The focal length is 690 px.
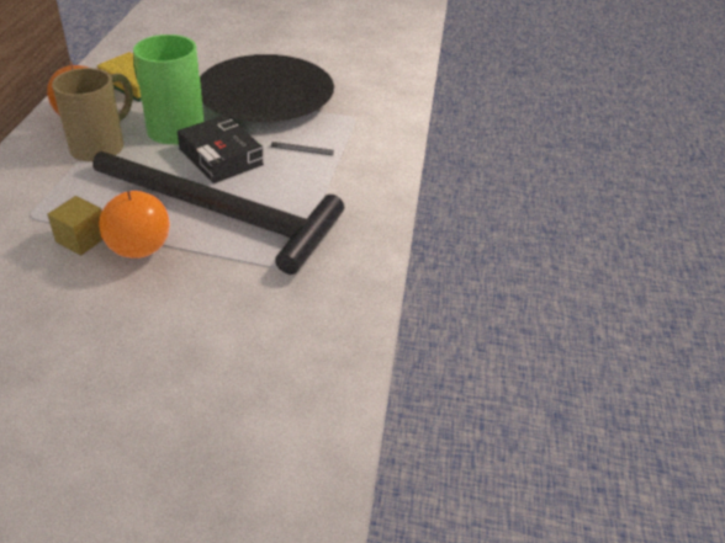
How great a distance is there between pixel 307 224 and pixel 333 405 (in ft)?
0.68

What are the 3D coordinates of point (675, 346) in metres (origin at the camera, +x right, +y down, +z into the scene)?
(0.671, 0.162, 1.547)

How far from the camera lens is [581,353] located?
4.957ft

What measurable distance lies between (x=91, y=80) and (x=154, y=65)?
0.299 feet

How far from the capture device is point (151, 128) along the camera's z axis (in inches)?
32.92

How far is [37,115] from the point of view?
2.878 feet

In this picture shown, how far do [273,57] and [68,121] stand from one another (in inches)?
13.09

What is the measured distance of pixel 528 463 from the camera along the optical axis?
4.277 feet

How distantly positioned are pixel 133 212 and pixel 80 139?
200 mm

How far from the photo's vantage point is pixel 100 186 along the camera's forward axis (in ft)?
2.53

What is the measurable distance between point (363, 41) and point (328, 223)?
1.596 feet

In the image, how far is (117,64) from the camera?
93.3 cm

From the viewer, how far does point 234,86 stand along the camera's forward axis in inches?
37.38

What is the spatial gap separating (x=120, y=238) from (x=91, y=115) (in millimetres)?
202

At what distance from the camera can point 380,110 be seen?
938mm

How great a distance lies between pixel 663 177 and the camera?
2021mm

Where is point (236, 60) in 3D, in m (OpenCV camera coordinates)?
(-0.182, -0.302, 0.976)

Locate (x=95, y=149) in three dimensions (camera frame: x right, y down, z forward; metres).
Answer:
(-0.316, -0.145, 0.795)
